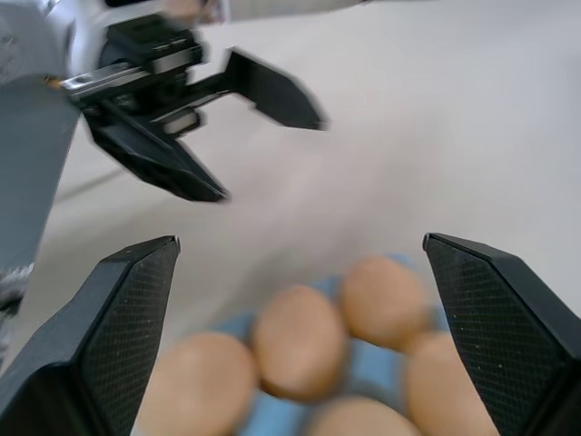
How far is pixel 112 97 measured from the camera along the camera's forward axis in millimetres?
162

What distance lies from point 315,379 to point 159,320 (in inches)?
3.47

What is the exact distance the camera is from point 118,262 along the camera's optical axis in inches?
2.98

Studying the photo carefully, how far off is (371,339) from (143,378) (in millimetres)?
110

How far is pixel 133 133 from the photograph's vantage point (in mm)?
152

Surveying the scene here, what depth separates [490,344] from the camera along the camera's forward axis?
0.235 ft

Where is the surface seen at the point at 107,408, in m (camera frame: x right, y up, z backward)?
(-0.031, -0.033, -0.061)

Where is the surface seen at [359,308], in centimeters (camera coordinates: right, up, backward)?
(3.4, -4.2, -16.5)

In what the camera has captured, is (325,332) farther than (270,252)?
No

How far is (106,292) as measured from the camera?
0.214 ft

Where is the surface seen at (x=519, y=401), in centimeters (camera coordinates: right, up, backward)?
(4.2, -3.3, -6.3)

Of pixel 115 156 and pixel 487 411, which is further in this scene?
pixel 115 156

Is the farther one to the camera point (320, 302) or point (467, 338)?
point (320, 302)

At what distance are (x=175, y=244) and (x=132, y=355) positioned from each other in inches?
1.48

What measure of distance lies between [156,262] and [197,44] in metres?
0.14

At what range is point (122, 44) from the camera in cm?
16.8

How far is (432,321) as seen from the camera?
160 mm

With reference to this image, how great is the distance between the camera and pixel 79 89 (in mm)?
154

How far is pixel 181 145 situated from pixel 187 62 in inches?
2.61

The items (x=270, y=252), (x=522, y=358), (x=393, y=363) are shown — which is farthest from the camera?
(x=270, y=252)

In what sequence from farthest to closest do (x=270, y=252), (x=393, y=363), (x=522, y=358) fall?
1. (x=270, y=252)
2. (x=393, y=363)
3. (x=522, y=358)

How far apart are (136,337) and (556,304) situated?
8.0cm

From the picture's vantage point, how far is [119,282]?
2.66 inches
